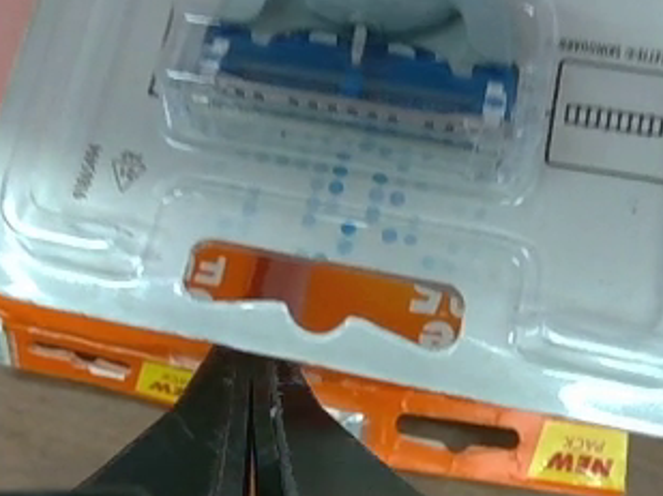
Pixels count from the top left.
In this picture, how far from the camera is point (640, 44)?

About 121mm.

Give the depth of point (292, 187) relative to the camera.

About 113mm.

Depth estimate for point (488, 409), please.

About 252mm.

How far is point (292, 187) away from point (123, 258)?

About 24mm.

